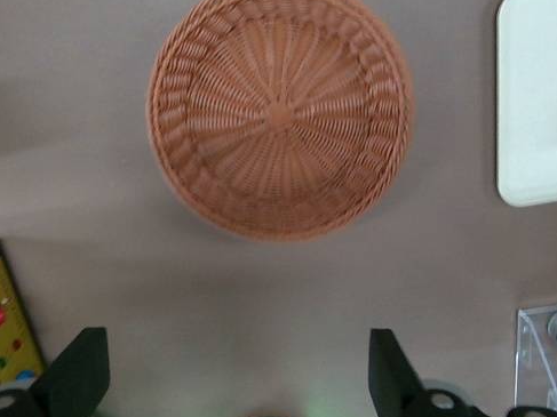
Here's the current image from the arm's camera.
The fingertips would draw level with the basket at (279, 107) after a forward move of 38.3 centimeters.
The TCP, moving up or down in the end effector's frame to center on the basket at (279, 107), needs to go 9.2 centimeters up.
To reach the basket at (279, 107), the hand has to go right.
